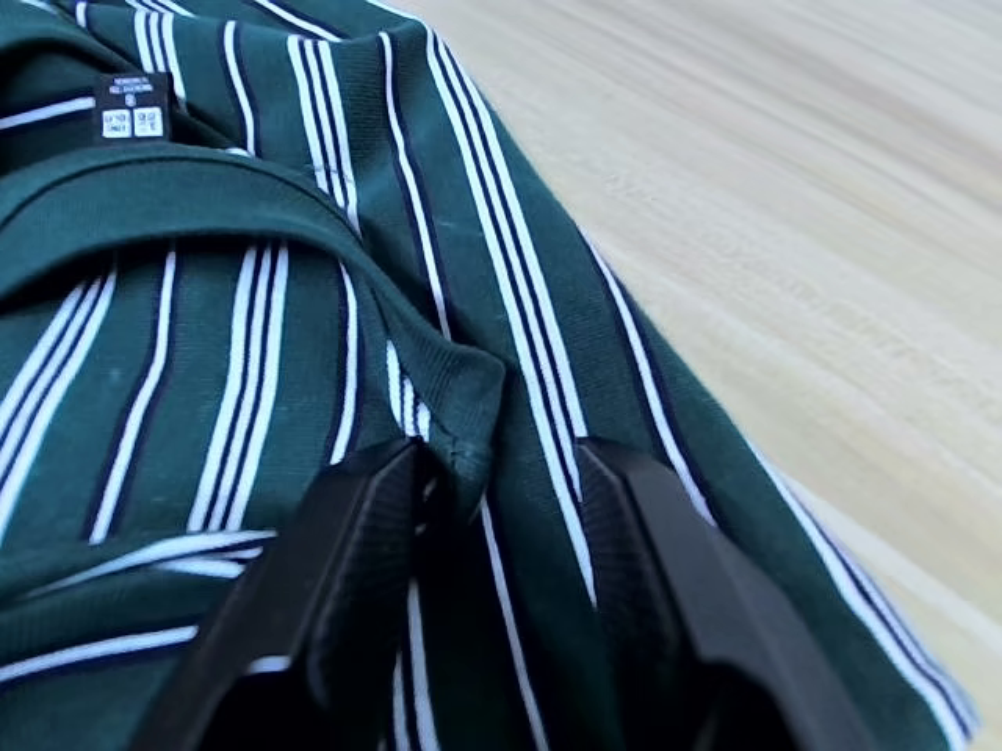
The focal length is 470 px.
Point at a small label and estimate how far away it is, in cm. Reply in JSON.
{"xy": [133, 100], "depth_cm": 12.2}
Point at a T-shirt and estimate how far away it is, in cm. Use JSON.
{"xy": [279, 288], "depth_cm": 11.0}
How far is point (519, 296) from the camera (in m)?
0.11
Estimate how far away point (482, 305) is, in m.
0.11
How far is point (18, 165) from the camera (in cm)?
12.1
